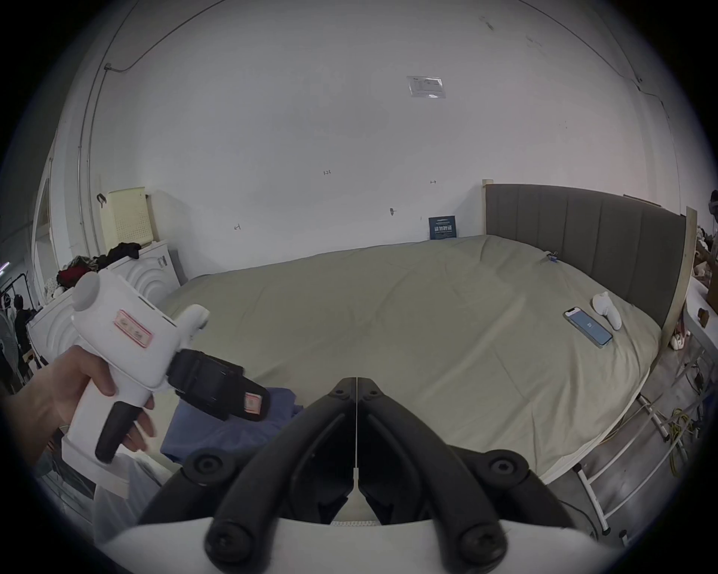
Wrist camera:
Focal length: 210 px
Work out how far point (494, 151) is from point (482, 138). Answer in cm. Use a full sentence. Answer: Point (482, 138) lies at a distance from point (494, 151) of about 11.8 cm.
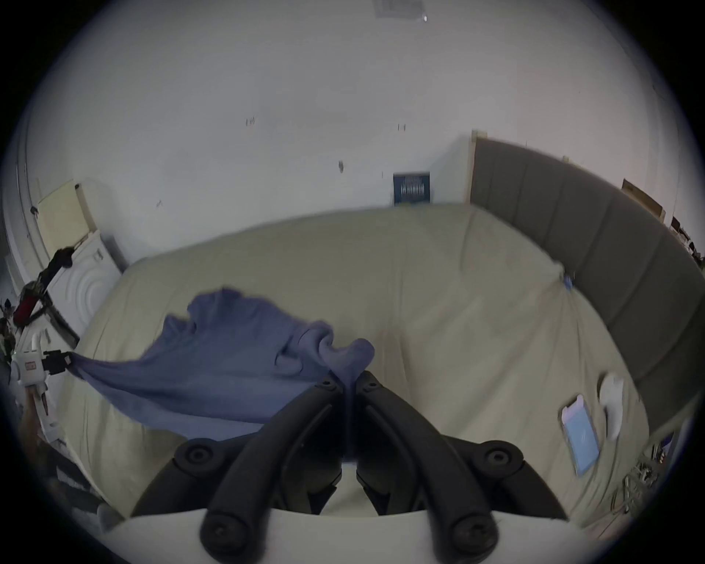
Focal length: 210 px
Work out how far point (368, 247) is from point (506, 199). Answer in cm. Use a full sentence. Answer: Point (506, 199) lies at a distance from point (368, 247) of about 52.1 cm.
